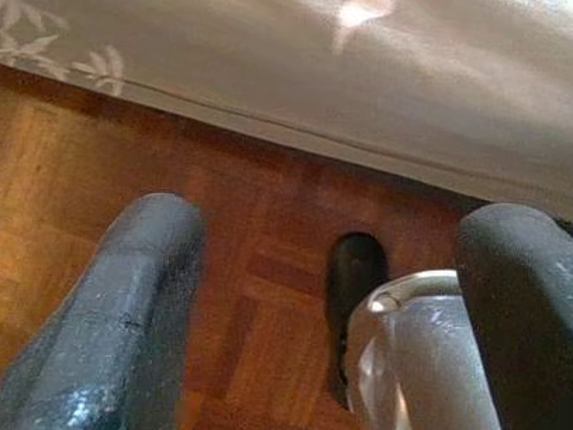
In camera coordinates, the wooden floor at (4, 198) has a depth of 0.686 m.
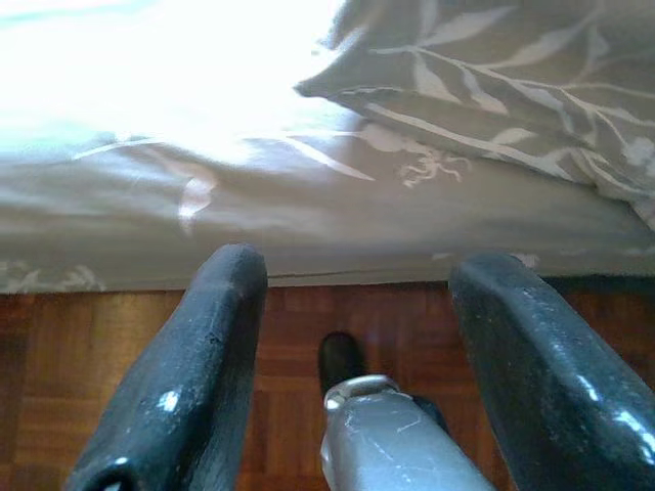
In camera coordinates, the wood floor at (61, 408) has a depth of 0.687 m.
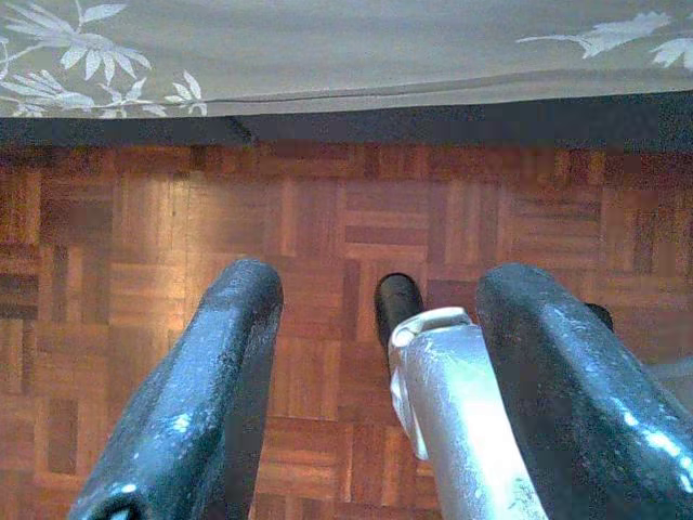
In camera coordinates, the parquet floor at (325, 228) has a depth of 0.687 m.
